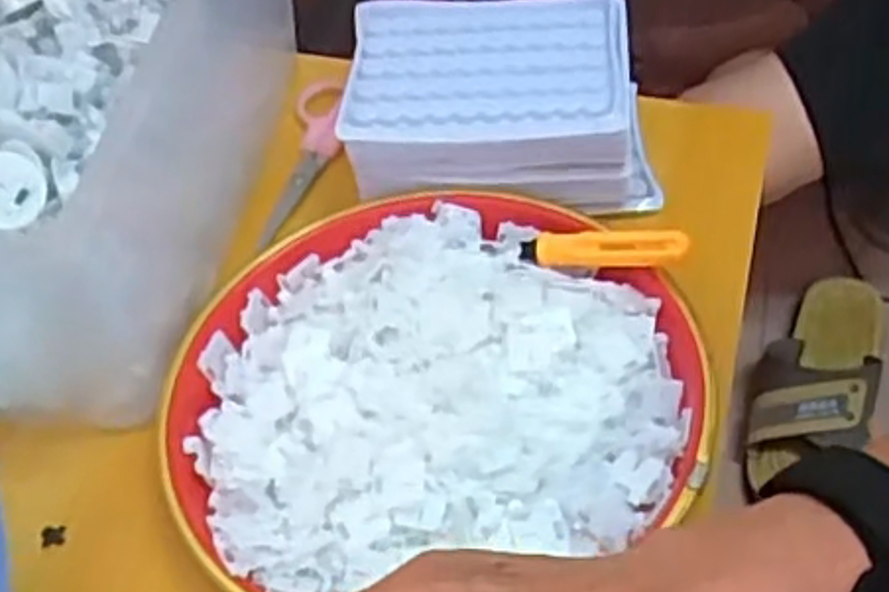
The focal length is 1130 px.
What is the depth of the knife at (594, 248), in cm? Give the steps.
Opposite edges: (519, 252), (689, 249)
Real size across the line of sight ≈ 7.5 cm
Size in pixels = √((689 − 519)² + (252 − 249)²) = 170 px
Distance = focal length × real size ÷ size in pixels = 1130 × 7.5 ÷ 170 = 49.9 cm
